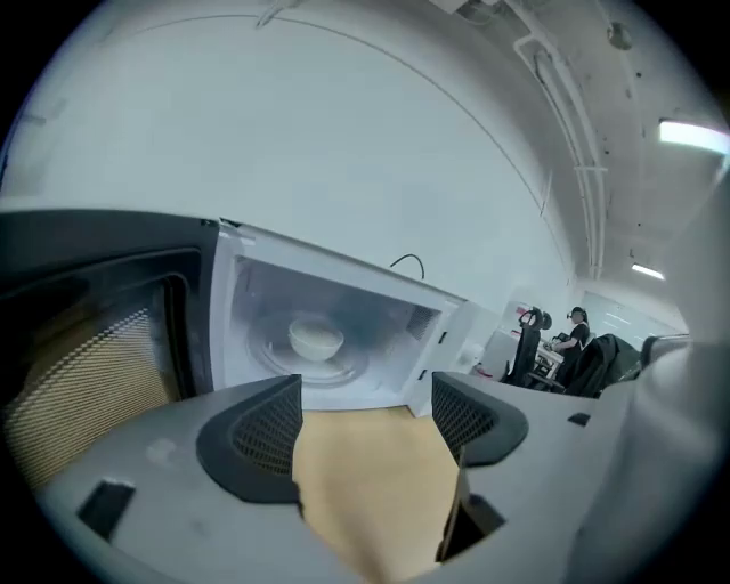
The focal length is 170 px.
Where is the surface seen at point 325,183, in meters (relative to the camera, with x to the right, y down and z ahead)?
(-0.161, -0.422, 0.601)

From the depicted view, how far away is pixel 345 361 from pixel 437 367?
0.543 feet

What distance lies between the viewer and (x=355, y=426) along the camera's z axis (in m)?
0.23

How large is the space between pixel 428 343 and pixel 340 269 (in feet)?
0.60

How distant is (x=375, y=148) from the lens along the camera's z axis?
24.16 inches

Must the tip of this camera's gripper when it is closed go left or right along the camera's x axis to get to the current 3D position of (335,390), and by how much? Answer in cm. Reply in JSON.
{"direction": "left", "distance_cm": 5.5}

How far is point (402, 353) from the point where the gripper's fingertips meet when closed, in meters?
0.20

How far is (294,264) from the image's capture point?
16.1 centimetres

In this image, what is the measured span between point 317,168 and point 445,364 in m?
0.75

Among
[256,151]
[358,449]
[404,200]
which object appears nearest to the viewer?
[358,449]

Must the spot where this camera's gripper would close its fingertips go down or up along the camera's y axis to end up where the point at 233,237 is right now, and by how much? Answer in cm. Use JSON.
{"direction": "up", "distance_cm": 10.0}

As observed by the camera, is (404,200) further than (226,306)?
Yes

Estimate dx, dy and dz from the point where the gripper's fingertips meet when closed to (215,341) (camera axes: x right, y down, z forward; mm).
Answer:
(-165, -1, 30)

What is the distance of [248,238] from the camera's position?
134 mm

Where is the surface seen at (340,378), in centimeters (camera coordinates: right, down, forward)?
(-4.3, 14.2, 26.0)

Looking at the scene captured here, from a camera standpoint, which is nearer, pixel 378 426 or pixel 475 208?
pixel 378 426

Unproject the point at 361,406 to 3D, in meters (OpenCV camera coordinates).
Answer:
(-0.010, 0.194, 0.256)

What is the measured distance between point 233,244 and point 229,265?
0.02 m

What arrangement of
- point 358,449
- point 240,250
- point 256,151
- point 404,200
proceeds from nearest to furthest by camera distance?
1. point 240,250
2. point 358,449
3. point 256,151
4. point 404,200

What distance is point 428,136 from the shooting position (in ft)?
2.17

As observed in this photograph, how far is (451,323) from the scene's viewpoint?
0.850ft

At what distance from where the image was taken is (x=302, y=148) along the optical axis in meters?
0.53

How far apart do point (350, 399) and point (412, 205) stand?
2.645 feet

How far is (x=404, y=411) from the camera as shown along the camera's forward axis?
287mm

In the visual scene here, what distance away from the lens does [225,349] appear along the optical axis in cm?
15.6

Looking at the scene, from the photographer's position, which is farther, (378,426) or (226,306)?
(378,426)

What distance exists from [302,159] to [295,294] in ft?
1.75
